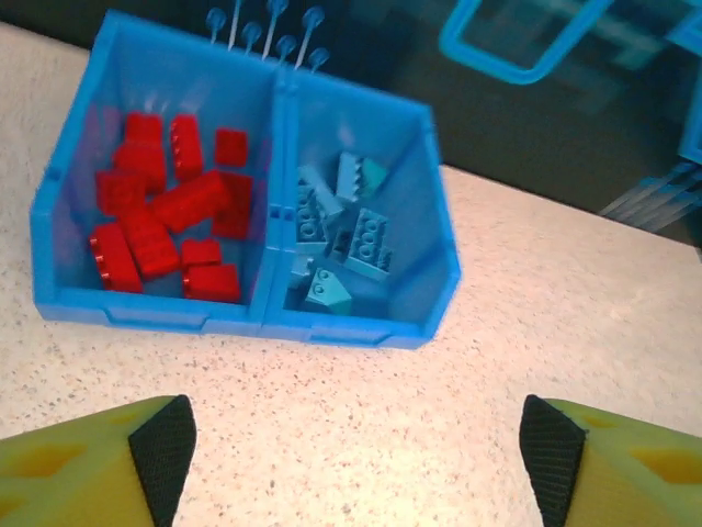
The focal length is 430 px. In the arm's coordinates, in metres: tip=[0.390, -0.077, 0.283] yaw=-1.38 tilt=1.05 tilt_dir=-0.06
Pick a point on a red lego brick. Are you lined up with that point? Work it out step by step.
Red lego brick: pixel (108, 244)
Spot straight below the gripper: (213, 482)
Error right in the picture: about -0.111 m
Error up in the picture: about 0.162 m
Picture right, in the arm's axes = (cos(yaw), sin(yaw)) = (cos(-1.38), sin(-1.38)) = (0.190, -0.982)
Picture up, in the arm's axes = (-sin(yaw), cos(yaw)) = (0.982, 0.190)
Move = error right * picture right + error up * picture up = -0.111 * (0.190, -0.982) + 0.162 * (0.982, 0.190) = (0.138, 0.140) m
Goal = tip + move = (0.390, -0.077) + (0.138, 0.140) = (0.528, 0.063) m
Distance to move = sqrt(0.138^2 + 0.140^2) = 0.197 m
Lined up (within 0.02 m)? 0.197 >= 0.02, so no
